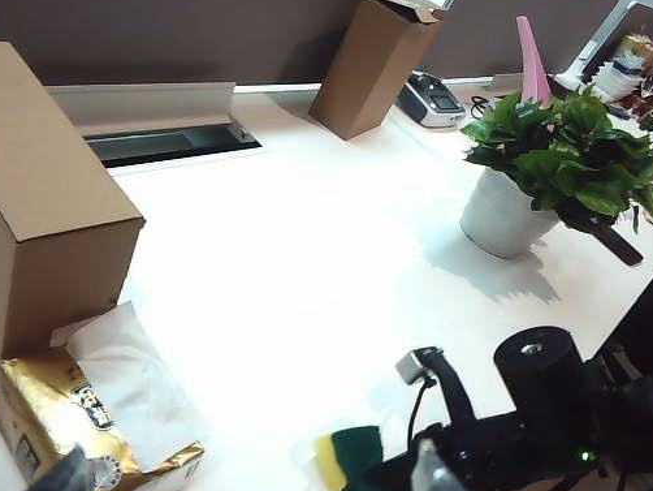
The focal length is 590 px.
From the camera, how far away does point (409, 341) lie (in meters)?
0.745

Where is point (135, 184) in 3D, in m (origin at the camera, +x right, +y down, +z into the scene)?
(-0.240, -0.077, 0.736)

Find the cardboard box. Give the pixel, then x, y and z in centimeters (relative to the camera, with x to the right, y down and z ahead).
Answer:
(5,194), at (-21.2, -3.4, 38.5)

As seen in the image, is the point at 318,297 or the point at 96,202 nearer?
the point at 96,202

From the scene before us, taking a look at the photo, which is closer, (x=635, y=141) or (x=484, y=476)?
(x=484, y=476)

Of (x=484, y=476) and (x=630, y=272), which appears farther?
(x=630, y=272)

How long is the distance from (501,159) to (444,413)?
42.3 cm

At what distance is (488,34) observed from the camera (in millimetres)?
1603

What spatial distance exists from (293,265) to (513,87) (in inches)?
56.62

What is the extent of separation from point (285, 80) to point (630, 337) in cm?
148.4

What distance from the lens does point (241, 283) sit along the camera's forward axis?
2.257 feet

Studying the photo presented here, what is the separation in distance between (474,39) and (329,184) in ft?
2.783

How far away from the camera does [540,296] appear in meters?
0.986

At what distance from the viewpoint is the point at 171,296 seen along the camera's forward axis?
2.046ft

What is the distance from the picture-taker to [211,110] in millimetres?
941

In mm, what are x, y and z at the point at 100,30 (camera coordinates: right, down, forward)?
(-287, -273, 740)

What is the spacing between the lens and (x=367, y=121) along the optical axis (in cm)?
113.8

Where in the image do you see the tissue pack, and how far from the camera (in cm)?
(91, 434), 41.0 cm

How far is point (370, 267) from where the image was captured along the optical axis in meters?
0.829
